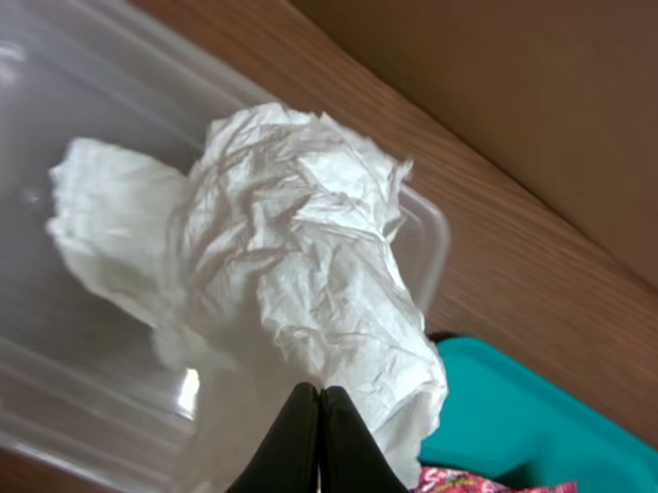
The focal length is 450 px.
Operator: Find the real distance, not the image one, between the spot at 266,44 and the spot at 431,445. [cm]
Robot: roughly 33.0cm
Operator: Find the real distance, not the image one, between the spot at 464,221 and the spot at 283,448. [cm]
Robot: roughly 33.4cm
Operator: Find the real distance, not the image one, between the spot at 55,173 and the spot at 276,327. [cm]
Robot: roughly 19.9cm
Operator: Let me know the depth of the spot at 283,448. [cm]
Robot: roughly 6.5cm
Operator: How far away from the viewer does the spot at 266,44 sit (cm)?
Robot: roughly 33.3cm
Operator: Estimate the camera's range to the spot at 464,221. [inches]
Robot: roughly 14.7in
